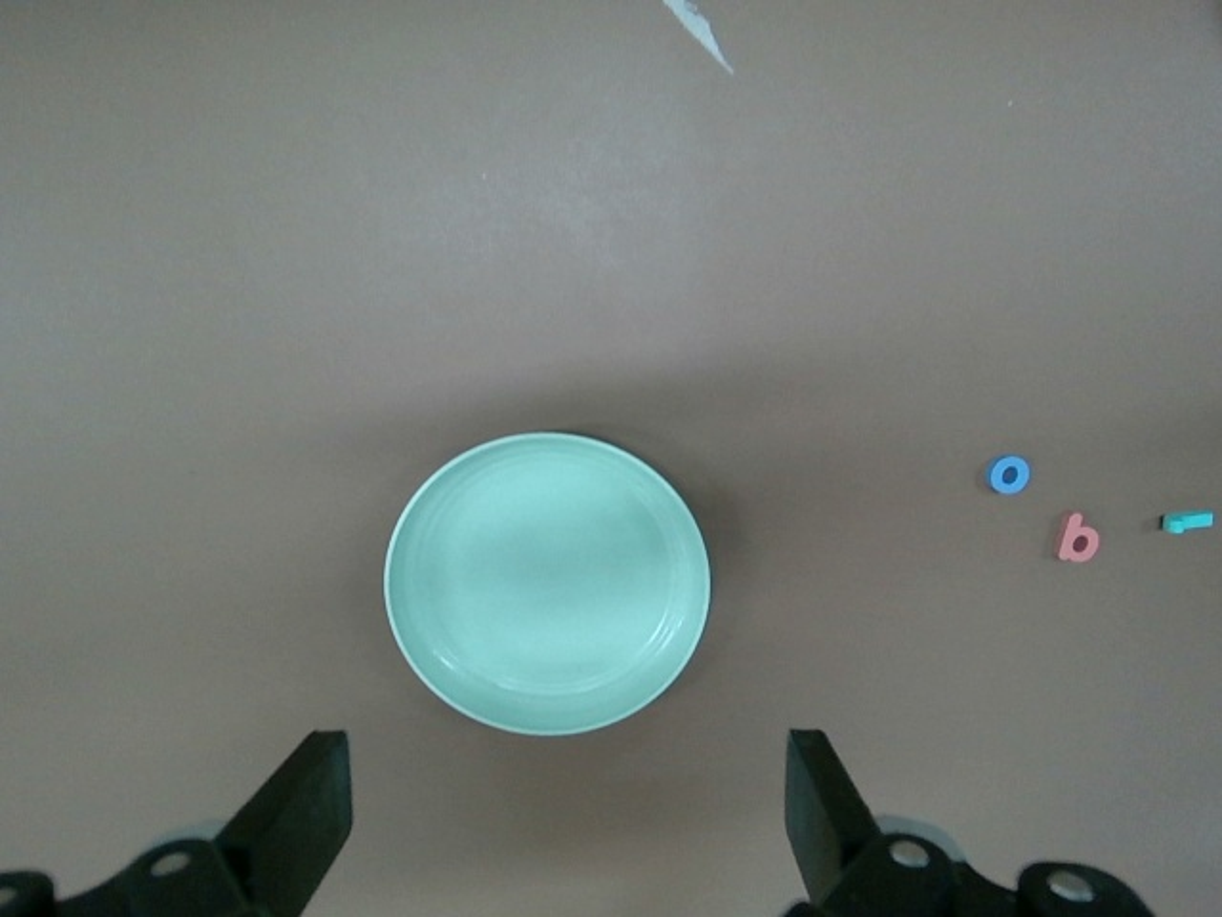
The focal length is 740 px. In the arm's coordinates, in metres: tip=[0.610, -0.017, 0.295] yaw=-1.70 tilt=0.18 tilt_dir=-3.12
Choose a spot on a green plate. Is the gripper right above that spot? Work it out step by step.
Green plate: at (548, 562)
Going straight down, the gripper lands at: (584, 444)
Offset right in the picture ≈ -0.026 m
Offset up in the picture ≈ -0.079 m
Picture right, in the arm's axes = (cos(yaw), sin(yaw)) = (cos(-1.70), sin(-1.70)) = (-0.129, -0.992)
Picture up, in the arm's axes = (-sin(yaw), cos(yaw)) = (0.992, -0.129)
Move = offset right × picture right + offset up × picture up = -0.026 × (-0.129, -0.992) + (-0.079) × (0.992, -0.129) = (-0.075, 0.036) m
Target = tip + move = (0.610, -0.017) + (-0.075, 0.036) = (0.535, 0.019) m
Distance to move = √((-0.075)² + 0.036²) = 0.083 m
Lined up (within 0.02 m)? 0.083 ≥ 0.02, so no
